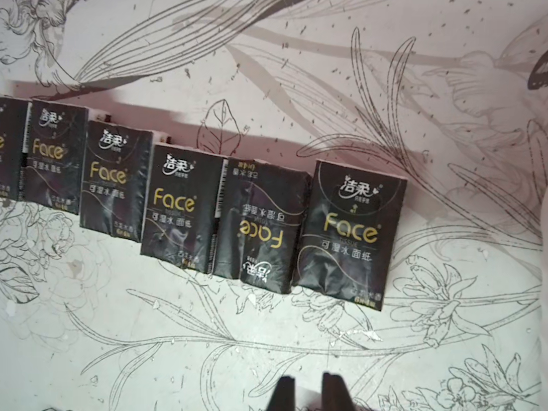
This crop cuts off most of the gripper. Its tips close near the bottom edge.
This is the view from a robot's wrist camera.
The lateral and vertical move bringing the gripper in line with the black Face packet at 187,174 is 69mm left and 17mm up.
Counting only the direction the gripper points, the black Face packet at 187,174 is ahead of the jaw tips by 113mm.
